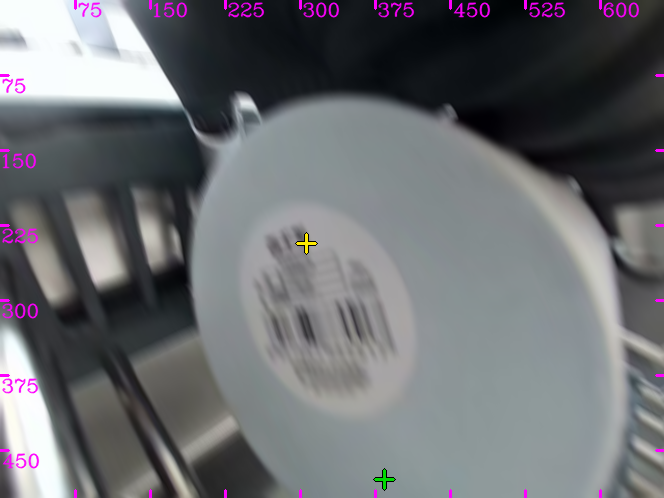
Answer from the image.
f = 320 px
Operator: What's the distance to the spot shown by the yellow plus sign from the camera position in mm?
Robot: 69
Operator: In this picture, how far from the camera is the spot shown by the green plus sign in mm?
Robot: 73
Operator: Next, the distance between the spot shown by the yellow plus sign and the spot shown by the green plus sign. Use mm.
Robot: 56
